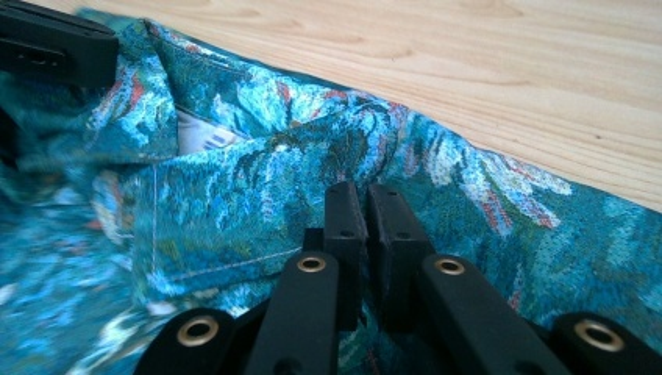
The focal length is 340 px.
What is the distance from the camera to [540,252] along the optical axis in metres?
0.112

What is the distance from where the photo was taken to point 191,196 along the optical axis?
0.094 m

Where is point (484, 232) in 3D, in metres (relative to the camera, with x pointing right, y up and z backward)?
(0.055, -0.016, -0.120)

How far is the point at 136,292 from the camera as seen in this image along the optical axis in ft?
0.314

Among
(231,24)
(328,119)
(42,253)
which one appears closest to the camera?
(328,119)

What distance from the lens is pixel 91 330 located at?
10.8 centimetres

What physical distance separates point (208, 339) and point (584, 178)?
0.156m

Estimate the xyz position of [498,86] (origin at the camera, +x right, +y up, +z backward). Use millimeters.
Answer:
(88, 53, -177)

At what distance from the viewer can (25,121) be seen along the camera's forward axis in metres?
0.160

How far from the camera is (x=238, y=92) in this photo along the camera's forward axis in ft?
0.488

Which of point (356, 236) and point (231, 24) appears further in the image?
point (231, 24)

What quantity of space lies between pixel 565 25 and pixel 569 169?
11.0 centimetres

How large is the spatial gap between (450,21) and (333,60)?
80 mm

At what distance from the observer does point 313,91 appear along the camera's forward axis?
0.141 metres

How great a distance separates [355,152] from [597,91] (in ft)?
0.450

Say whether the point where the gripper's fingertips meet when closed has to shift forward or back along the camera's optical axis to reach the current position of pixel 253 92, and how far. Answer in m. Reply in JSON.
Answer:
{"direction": "forward", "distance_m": 0.032}

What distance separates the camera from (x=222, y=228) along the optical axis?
94mm

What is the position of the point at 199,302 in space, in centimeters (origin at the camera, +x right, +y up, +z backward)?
(-3.6, -3.2, -9.3)

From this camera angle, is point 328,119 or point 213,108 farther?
point 213,108

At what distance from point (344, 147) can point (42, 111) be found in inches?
5.76

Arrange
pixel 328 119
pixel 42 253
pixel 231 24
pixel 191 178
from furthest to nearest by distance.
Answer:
pixel 231 24 > pixel 42 253 > pixel 328 119 > pixel 191 178

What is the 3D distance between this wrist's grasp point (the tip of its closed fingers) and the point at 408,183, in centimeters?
2.5

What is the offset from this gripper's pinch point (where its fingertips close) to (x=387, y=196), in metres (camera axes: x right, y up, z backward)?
(0.007, 0.004, 0.016)

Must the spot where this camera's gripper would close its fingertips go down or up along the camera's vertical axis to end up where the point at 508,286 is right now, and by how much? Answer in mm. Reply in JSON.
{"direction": "down", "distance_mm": 24}

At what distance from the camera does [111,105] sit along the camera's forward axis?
14.9 centimetres

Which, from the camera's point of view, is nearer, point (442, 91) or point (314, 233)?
point (314, 233)
